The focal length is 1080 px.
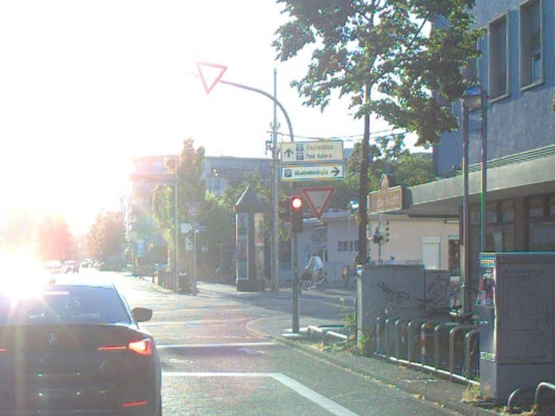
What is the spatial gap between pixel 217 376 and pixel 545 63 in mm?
11019

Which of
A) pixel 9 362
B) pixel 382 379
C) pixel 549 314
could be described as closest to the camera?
pixel 9 362

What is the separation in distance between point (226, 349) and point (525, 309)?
8811 mm

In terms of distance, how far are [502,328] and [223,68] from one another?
14300mm

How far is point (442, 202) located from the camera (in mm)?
27503

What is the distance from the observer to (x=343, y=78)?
19415 millimetres

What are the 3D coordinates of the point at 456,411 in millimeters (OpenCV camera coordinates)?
(1978, 2150, 12135)

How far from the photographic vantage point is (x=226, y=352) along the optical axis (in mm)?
19751

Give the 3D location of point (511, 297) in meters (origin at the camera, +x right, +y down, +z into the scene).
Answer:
(2.64, 0.98, 12.58)

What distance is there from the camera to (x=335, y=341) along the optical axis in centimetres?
2237

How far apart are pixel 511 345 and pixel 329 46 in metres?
8.31

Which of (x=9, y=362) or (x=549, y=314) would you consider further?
(x=549, y=314)

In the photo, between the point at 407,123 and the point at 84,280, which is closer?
the point at 84,280

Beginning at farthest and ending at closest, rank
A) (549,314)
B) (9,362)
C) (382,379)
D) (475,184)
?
(475,184) → (382,379) → (549,314) → (9,362)

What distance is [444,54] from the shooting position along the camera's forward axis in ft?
64.1

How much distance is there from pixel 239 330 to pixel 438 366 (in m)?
11.9

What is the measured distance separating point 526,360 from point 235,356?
721 centimetres

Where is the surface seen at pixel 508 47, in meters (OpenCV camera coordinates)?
(5.18, -3.44, 25.34)

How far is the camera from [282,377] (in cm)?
1551

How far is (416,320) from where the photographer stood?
1635 cm

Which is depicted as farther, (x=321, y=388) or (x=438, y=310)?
(x=438, y=310)

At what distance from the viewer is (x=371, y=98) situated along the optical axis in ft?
65.5

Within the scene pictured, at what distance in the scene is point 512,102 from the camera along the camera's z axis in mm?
25028
